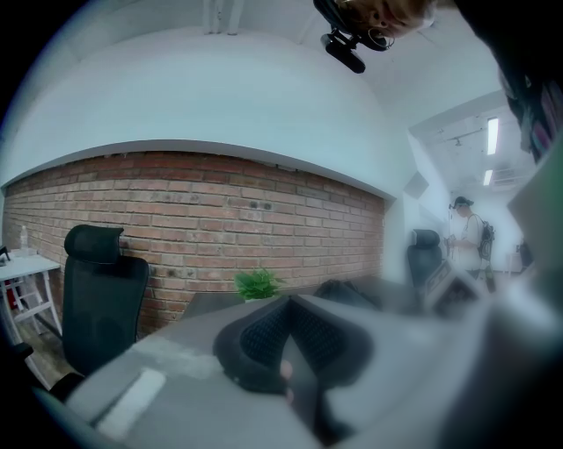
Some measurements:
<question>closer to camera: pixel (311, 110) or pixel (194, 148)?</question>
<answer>pixel (194, 148)</answer>
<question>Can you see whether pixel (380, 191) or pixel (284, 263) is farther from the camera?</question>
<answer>pixel (380, 191)</answer>
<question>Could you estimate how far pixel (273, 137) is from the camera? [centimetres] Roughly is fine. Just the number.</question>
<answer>54</answer>
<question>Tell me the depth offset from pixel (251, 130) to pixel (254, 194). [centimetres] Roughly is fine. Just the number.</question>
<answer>14</answer>
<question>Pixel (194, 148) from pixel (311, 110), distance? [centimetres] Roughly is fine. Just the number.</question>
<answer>67</answer>
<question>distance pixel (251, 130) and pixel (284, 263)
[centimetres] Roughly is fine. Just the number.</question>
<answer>67</answer>
